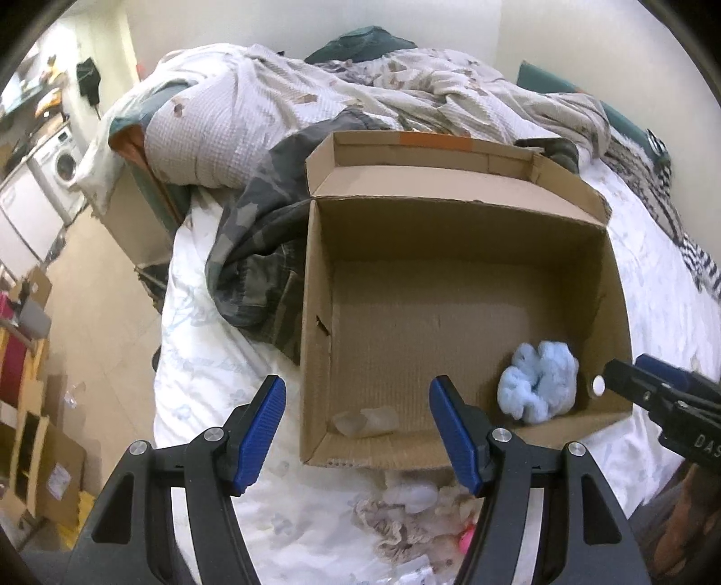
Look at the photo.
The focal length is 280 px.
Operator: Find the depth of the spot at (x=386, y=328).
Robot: 26.8 cm
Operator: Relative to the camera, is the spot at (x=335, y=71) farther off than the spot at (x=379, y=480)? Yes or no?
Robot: yes
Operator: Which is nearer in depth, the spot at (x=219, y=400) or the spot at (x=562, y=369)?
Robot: the spot at (x=562, y=369)
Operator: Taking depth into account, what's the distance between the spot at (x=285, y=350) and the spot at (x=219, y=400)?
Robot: 8.7 cm
